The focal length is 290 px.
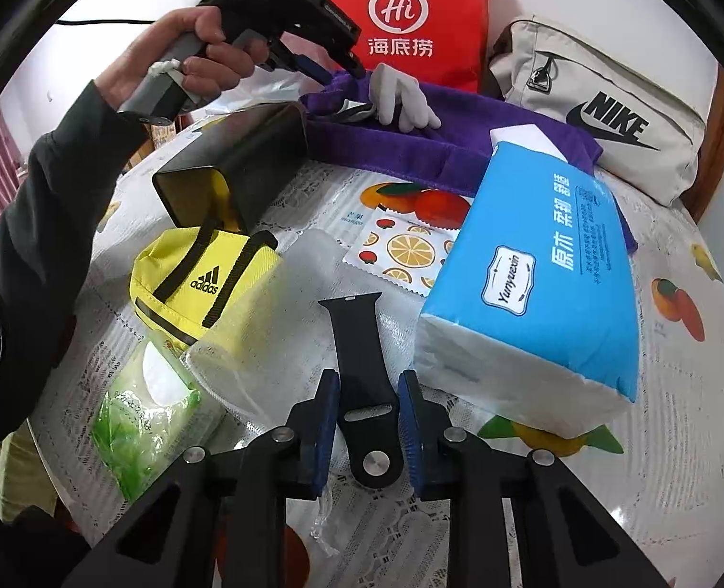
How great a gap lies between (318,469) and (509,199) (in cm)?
13.1

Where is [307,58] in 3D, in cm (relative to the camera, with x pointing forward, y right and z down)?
(23.4, -6.0, -25.1)

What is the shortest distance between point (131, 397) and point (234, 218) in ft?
0.435

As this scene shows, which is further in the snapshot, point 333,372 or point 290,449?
point 333,372

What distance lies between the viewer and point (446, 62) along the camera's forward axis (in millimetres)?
304

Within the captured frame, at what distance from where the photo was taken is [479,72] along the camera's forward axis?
305 mm

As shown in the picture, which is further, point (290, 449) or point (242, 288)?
point (242, 288)

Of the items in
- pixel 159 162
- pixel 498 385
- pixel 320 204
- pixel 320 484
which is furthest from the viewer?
pixel 159 162

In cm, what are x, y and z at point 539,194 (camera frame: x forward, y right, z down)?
(11.9, 8.6, -5.0)

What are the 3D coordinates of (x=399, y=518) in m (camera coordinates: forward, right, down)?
(0.092, 0.015, 0.090)

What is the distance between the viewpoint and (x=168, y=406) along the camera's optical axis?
98 mm

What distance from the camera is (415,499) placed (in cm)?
9.7

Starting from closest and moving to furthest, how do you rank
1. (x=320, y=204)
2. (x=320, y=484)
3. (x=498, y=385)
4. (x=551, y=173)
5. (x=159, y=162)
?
(x=320, y=484), (x=498, y=385), (x=551, y=173), (x=320, y=204), (x=159, y=162)

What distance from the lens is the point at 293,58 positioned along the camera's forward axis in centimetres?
22.6

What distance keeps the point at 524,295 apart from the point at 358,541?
114 millimetres

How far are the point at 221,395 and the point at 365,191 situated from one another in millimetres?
178

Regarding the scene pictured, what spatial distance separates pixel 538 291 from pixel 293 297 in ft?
0.375

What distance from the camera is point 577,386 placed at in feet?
0.241

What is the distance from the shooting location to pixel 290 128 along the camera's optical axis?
209mm

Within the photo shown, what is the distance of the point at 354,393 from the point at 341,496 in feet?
0.152

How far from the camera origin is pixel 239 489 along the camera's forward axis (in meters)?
0.052

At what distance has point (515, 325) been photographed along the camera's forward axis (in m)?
0.081

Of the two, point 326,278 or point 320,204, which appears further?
point 320,204
